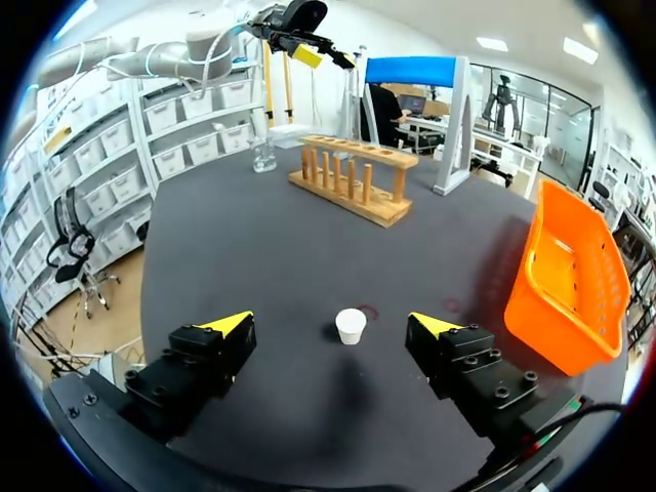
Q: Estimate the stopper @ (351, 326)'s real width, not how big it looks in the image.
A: The estimated width of the stopper @ (351, 326) is 0.8 inches.
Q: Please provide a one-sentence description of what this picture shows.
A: A robot gripper is positioned above a dark table holding a small white tapered object, a wooden rack, a clear glass vessel and an orange basket, in a room with shelves of white containers.
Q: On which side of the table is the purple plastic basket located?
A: The basket on the right side of the table is orange, not purple.
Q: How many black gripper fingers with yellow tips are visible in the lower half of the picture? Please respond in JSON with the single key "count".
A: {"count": 2}
